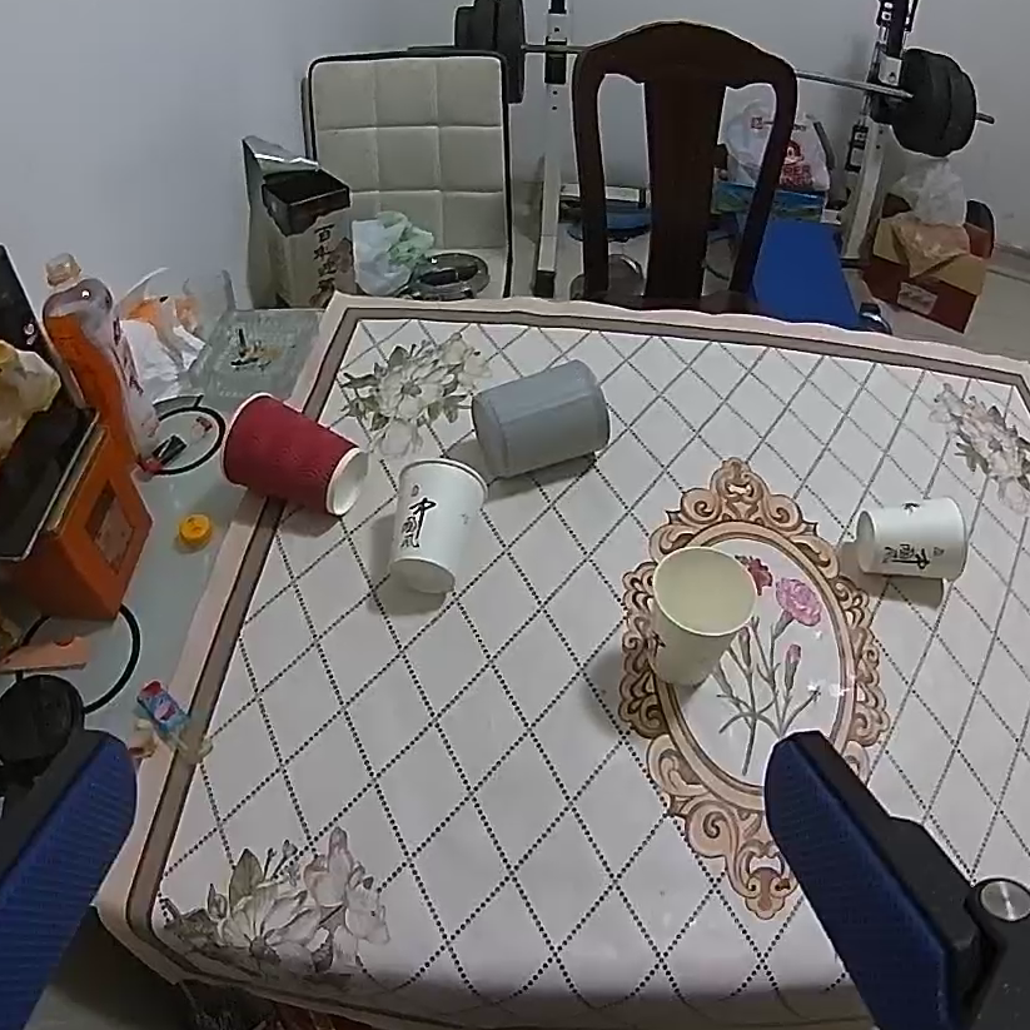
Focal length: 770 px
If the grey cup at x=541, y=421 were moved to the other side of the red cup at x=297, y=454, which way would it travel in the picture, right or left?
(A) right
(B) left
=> (B)
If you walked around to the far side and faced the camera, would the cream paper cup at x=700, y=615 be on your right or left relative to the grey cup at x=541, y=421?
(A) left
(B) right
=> (A)
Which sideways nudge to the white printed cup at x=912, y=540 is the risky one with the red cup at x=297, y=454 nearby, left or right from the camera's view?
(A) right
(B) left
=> (B)
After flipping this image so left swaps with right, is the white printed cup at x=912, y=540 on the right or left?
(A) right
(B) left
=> (B)
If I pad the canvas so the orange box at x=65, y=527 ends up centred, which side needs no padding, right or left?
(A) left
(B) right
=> (B)
